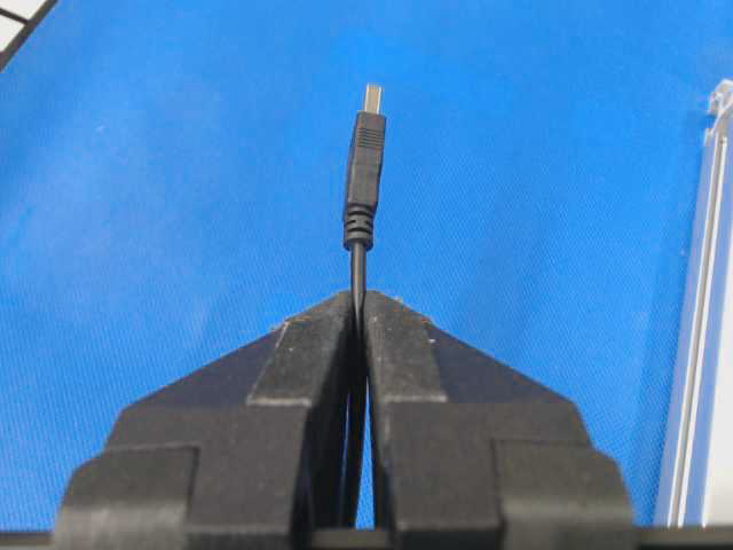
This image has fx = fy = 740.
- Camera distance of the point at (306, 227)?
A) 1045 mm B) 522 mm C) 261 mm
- C
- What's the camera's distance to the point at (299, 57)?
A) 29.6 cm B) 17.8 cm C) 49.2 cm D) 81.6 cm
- A
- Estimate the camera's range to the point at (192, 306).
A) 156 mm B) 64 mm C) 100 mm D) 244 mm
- D
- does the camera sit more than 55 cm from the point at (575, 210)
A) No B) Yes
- A
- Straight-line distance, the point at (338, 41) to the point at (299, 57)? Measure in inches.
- 0.7 in
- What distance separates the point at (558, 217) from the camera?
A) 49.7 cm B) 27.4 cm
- B
